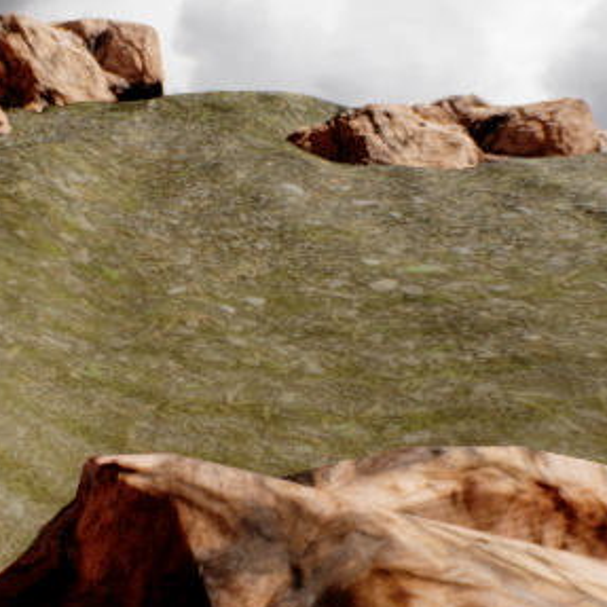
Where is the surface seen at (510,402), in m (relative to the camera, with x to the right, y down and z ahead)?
(5.50, 2.71, 19.24)

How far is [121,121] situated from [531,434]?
59.1 meters

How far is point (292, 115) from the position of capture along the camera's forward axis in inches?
3011

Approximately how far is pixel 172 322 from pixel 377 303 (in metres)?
8.39

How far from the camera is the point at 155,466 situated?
1018 cm

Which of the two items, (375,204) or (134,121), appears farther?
(134,121)

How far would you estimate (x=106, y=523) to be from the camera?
9.81 metres

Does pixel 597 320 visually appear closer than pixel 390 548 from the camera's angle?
No

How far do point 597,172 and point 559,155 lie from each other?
8812 mm

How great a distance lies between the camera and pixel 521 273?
30143mm

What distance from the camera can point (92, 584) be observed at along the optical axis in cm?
970

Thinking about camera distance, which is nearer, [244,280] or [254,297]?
[254,297]

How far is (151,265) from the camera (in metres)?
31.7

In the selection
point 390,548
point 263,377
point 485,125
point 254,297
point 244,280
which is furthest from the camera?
point 485,125

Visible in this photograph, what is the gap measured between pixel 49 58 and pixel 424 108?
43.4m

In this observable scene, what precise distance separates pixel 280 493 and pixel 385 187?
4050 centimetres

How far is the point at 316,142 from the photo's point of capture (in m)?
61.5

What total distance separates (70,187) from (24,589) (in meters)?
32.2

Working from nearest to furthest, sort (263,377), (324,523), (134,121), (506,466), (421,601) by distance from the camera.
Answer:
(421,601), (324,523), (506,466), (263,377), (134,121)

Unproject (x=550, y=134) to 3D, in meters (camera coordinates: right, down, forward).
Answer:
(19.30, -13.50, 57.23)

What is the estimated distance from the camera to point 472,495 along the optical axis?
37.3 ft

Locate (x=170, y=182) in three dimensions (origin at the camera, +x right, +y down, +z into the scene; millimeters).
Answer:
(-9637, -8562, 47309)

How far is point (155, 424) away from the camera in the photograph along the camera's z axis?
1792cm
